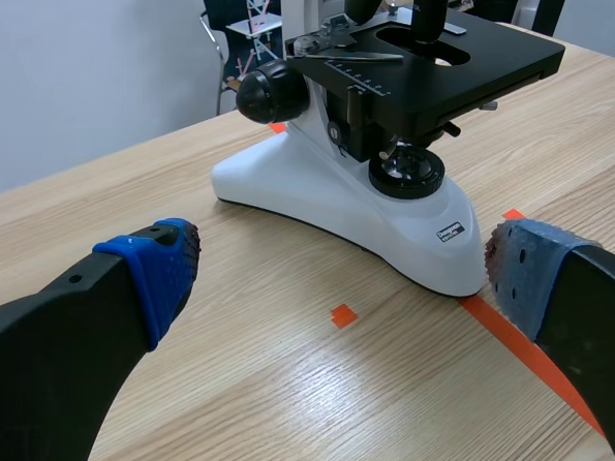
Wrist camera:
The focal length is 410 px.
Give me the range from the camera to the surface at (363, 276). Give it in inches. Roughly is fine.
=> 15 inches.
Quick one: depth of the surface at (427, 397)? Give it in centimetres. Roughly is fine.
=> 29 centimetres.
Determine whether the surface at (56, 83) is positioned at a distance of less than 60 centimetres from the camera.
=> Nope.
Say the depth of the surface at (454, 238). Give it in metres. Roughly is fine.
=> 0.33 metres.
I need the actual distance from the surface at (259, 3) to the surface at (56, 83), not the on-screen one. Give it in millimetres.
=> 682 millimetres.
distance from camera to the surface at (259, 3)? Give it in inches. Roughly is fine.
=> 51 inches.
